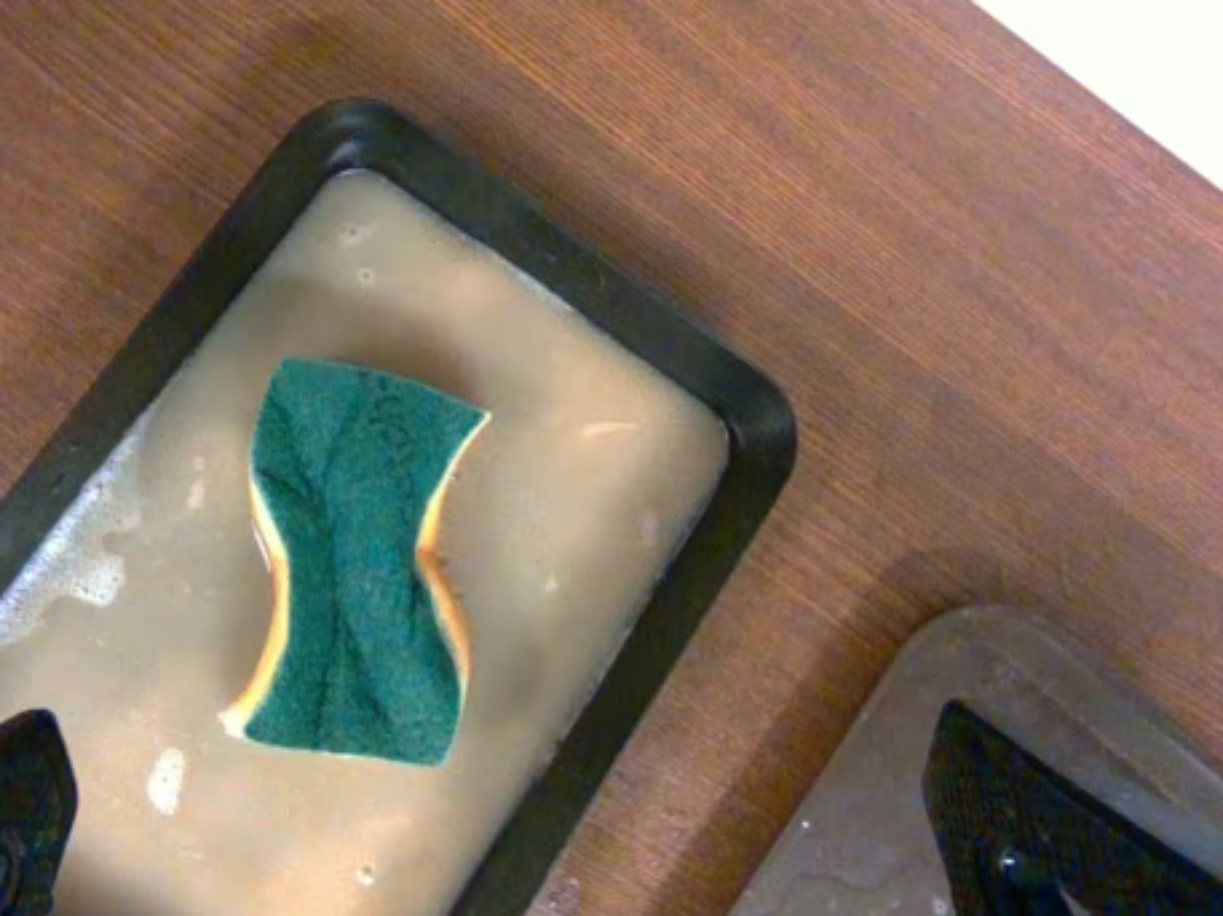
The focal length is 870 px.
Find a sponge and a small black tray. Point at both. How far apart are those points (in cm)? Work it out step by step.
Sponge: pixel (362, 435), depth ≈ 26.1 cm
Small black tray: pixel (351, 135), depth ≈ 28.1 cm
Gap across the image ≈ 9.8 cm
Depth gap = 28.1 − 26.1 = 2.0 cm
Straight-line distance = √(gap across the image² + depth gap²) = √(9.8² + 2.0²) = 10.0 cm
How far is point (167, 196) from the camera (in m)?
0.29
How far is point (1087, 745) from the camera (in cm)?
32.4
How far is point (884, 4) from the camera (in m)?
0.35
